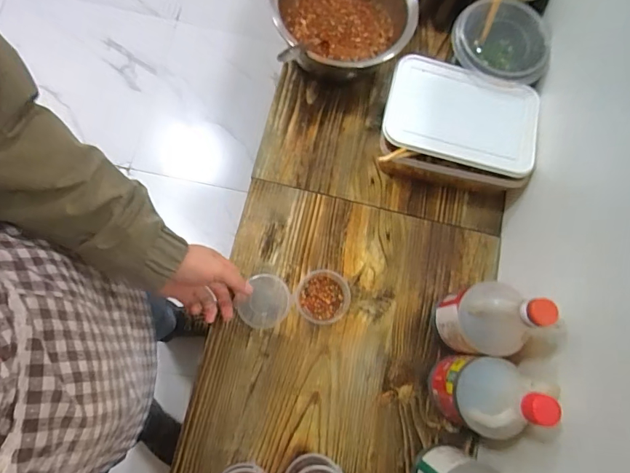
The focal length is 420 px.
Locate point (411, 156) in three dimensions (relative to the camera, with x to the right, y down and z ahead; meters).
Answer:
(0.138, -0.115, 0.606)

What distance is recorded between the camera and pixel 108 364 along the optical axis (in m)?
0.420

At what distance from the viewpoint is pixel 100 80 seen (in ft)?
4.941

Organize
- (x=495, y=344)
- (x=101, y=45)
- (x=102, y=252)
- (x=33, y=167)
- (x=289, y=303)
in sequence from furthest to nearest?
(x=101, y=45), (x=289, y=303), (x=495, y=344), (x=102, y=252), (x=33, y=167)

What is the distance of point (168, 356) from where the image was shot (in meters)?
1.243

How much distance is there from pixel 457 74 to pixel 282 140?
28.5 centimetres

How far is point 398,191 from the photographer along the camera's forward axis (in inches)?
26.67

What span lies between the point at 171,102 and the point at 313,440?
133.5 centimetres

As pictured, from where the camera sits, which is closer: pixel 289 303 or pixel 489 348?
pixel 489 348

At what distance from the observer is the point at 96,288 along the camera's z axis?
489mm

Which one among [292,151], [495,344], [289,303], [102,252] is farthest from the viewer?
[292,151]

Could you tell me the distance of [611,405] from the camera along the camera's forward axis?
0.523 metres

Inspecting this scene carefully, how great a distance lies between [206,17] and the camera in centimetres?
164.4

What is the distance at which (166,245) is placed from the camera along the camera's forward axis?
0.482m

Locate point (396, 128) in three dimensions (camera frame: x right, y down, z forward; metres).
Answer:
(0.115, -0.152, 0.598)

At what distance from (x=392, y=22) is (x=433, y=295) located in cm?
46.2

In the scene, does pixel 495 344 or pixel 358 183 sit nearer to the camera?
pixel 495 344

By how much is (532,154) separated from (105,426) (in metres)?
0.618

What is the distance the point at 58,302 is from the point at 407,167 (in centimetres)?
47.4

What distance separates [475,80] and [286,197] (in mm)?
337

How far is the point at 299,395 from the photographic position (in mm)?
585

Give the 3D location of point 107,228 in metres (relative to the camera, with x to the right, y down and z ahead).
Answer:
(-0.207, -0.008, 0.422)

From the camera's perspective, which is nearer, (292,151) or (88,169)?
(88,169)
